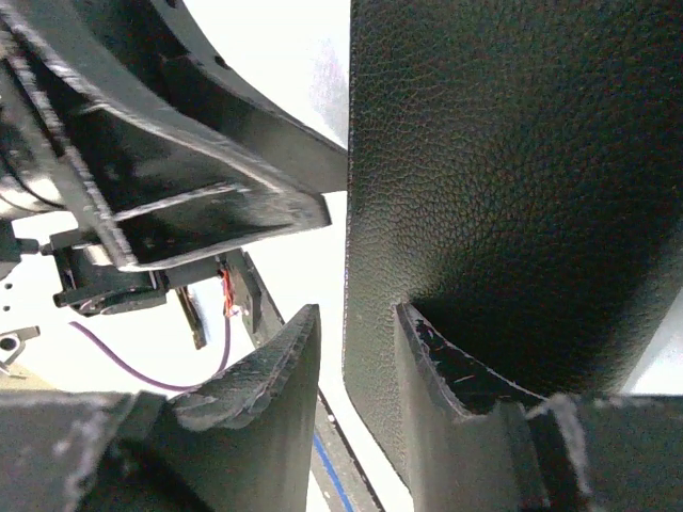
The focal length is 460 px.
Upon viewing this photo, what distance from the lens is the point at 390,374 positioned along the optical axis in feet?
0.543

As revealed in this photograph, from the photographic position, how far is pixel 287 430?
75 millimetres

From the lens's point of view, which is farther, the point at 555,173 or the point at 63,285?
the point at 63,285

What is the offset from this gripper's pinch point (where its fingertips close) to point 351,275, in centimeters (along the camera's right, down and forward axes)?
(-0.2, -1.0, 2.3)

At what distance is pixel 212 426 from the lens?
4.5 centimetres

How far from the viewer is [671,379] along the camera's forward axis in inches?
3.94

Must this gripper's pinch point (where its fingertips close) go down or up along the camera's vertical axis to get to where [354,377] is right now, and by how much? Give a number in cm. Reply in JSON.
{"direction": "down", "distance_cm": 3.3}

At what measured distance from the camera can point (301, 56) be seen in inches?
8.74

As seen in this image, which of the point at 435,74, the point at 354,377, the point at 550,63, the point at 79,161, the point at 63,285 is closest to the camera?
the point at 550,63

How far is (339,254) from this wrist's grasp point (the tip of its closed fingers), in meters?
0.097

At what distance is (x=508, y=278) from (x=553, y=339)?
0.055ft

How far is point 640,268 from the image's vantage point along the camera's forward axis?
0.083m

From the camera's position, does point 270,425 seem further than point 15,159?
No

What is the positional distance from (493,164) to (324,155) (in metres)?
0.102

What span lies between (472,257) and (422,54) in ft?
0.169

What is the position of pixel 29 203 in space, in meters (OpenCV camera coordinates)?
(-0.141, -0.024, 0.212)

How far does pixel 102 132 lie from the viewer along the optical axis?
164 millimetres

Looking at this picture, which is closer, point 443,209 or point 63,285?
point 443,209

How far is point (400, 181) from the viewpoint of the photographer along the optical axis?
13.1cm

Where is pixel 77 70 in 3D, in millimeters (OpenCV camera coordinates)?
(-82, -57, 145)

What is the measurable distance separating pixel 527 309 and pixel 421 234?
38 mm

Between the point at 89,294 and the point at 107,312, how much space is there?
0.034 m

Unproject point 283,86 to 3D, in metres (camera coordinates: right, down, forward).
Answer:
(-0.031, -0.092, 0.251)

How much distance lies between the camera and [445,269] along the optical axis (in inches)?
4.91

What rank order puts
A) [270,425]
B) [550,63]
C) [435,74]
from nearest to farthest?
[270,425], [550,63], [435,74]

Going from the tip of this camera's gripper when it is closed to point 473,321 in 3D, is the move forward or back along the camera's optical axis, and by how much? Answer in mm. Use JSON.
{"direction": "back", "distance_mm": 29}

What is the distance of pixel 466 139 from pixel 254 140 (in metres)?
0.113
